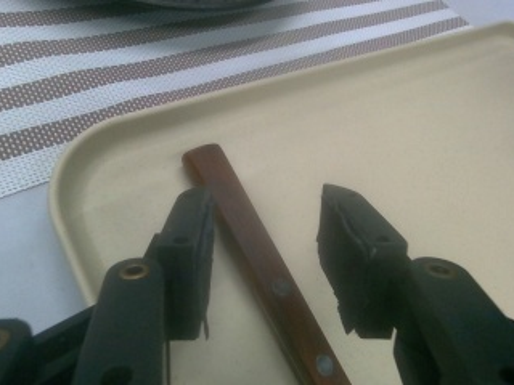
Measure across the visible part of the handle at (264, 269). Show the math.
True size: about 1.4 cm
Edge pixels: (246, 280), (281, 261)
Size in the image = sqrt((281 - 246)^2 + (280 - 261)^2) = 40 px
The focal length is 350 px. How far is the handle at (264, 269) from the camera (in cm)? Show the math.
Depth = focal length * true size / size in the image = 350 * 1.4 / 40 = 12.2 cm
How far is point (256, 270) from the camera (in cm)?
11.9
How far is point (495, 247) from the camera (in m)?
0.17
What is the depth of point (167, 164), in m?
0.14
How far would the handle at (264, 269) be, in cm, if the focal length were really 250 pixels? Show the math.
Depth = focal length * true size / size in the image = 250 * 1.4 / 40 = 8.8 cm
